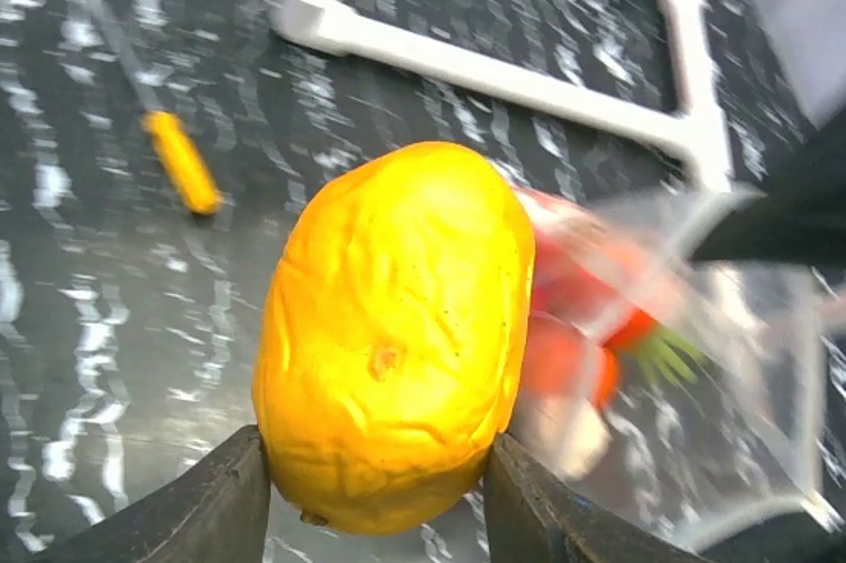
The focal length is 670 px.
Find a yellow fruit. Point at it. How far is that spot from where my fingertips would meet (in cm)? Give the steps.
Where the fingertips would meet: at (375, 444), depth ≈ 14.9 cm
Yellow fruit: at (386, 373), depth ≈ 12.0 cm
Forward = object depth − fingertip depth = 12.0 − 14.9 = -2.9 cm
Right of the fingertips ≈ 0.2 cm
Down from the fingertips ≈ -1.6 cm
Total distance = √(forward² + right² + down²) = √((-2.9)² + 0.2² + (-1.6)²) = 3.3 cm
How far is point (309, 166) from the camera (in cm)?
45.3
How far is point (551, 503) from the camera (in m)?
0.099
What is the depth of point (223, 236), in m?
0.417
